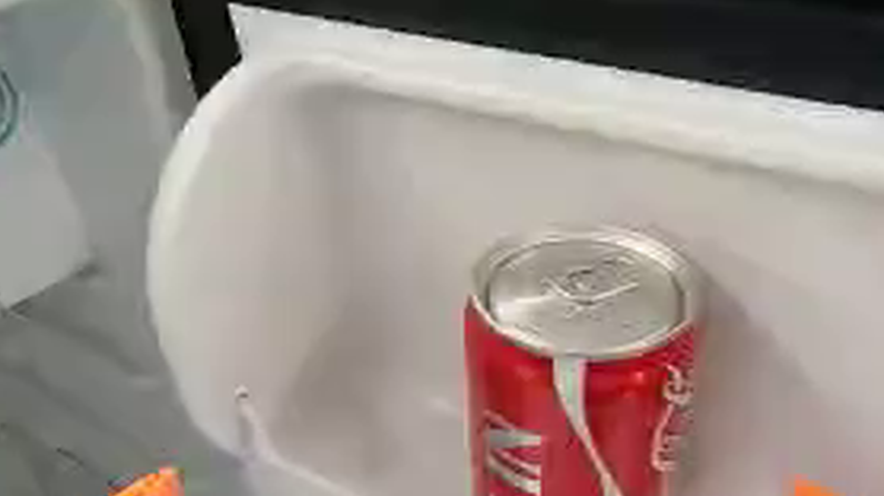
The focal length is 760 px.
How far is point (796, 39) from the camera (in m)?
0.17
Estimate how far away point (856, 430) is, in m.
0.20
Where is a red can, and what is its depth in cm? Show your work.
Location: (580, 319)
Edges: (472, 405), (684, 426)
Apparent span = √((684 − 472)² + (426 − 405)²) = 213 px
Actual span ≈ 5.2 cm
Distance = focal length × actual span / apparent span = 760 × 5.2 / 213 = 18.6 cm
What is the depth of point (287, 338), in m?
0.25
